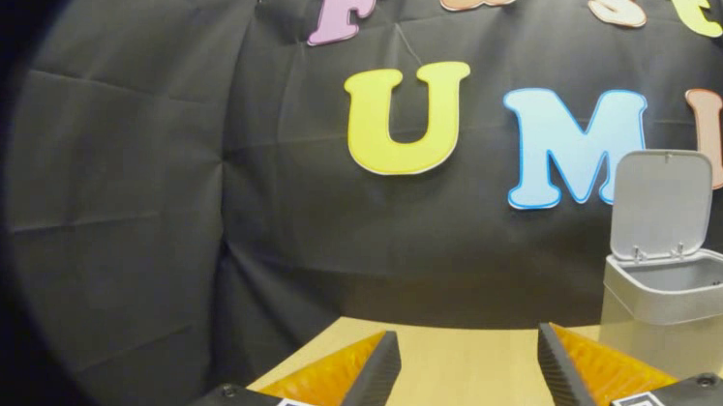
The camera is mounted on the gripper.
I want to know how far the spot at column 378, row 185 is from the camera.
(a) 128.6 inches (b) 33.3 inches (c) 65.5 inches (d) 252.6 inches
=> (b) 33.3 inches
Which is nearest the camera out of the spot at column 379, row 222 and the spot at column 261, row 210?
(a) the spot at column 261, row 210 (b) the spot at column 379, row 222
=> (b) the spot at column 379, row 222
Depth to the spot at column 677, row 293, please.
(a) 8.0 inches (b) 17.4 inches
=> (a) 8.0 inches
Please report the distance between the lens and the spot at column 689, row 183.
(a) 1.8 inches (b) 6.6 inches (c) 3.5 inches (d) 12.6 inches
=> (d) 12.6 inches
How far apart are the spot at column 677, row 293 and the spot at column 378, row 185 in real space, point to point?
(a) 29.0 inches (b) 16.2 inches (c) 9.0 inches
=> (a) 29.0 inches
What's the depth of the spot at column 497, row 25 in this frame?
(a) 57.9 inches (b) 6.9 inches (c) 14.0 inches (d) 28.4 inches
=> (d) 28.4 inches
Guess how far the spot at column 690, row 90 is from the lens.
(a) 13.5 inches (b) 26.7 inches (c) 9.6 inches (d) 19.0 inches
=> (d) 19.0 inches
